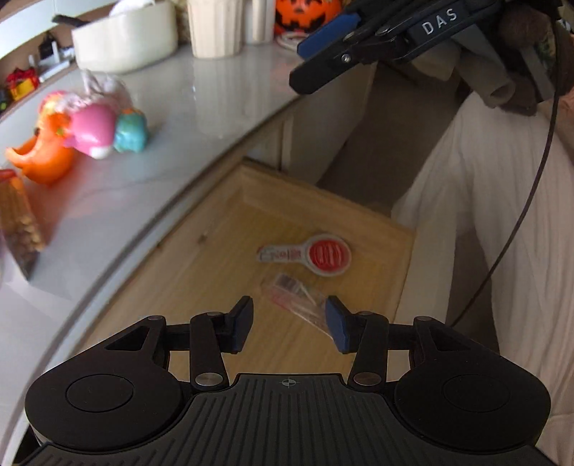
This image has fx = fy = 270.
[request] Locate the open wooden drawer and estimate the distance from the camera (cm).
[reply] (229, 258), 31.2 cm
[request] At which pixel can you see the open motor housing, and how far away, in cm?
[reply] This photo doesn't show any open motor housing.
